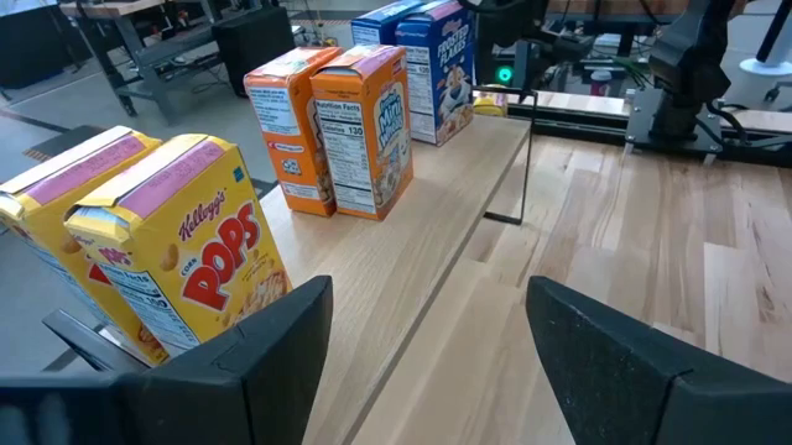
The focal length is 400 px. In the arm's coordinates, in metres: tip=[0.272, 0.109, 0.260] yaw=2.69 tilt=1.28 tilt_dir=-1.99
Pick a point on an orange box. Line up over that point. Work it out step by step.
Orange box: at (359, 84)
Going straight down, the gripper lands: below the picture
Error right in the picture ≈ -0.035 m
Error up in the picture ≈ 0.184 m
Picture right, in the arm's axes = (cos(yaw), sin(yaw)) = (cos(2.69), sin(2.69)) = (-0.900, 0.436)
Picture up, in the arm's axes = (-sin(yaw), cos(yaw)) = (-0.436, -0.900)
Move = error right * picture right + error up * picture up = -0.035 * (-0.900, 0.436) + 0.184 * (-0.436, -0.900) = (-0.049, -0.181) m
Target = tip + move = (0.272, 0.109) + (-0.049, -0.181) = (0.223, -0.072) m
Length of the move = sqrt((-0.049)^2 + (-0.181)^2) = 0.188 m
Already lined up (within 0.02 m)? 0.188 >= 0.02, so no
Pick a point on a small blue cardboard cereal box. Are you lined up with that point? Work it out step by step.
Small blue cardboard cereal box: at (436, 31)
Going straight down, the gripper lands: below the picture
Error right in the picture ≈ 0.023 m
Error up in the picture ≈ 0.298 m
Picture right, in the arm's axes = (cos(yaw), sin(yaw)) = (cos(2.69), sin(2.69)) = (-0.900, 0.436)
Picture up, in the arm's axes = (-sin(yaw), cos(yaw)) = (-0.436, -0.900)
Move = error right * picture right + error up * picture up = 0.023 * (-0.900, 0.436) + 0.298 * (-0.436, -0.900) = (-0.151, -0.258) m
Target = tip + move = (0.272, 0.109) + (-0.151, -0.258) = (0.121, -0.149) m
Length of the move = sqrt((-0.151)^2 + (-0.258)^2) = 0.299 m
Lined up (within 0.02 m)? 0.299 >= 0.02, so no
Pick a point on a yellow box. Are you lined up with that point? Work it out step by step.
Yellow box: at (168, 226)
Going straight down, the gripper lands: below the picture
Error right in the picture ≈ -0.113 m
Error up in the picture ≈ 0.063 m
Picture right, in the arm's axes = (cos(yaw), sin(yaw)) = (cos(2.69), sin(2.69)) = (-0.900, 0.436)
Picture up, in the arm's axes = (-sin(yaw), cos(yaw)) = (-0.436, -0.900)
Move = error right * picture right + error up * picture up = -0.113 * (-0.900, 0.436) + 0.063 * (-0.436, -0.900) = (0.074, -0.106) m
Target = tip + move = (0.272, 0.109) + (0.074, -0.106) = (0.346, 0.003) m
Length of the move = sqrt(0.074^2 + (-0.106)^2) = 0.129 m
Lined up (within 0.02 m)? 0.129 >= 0.02, so no
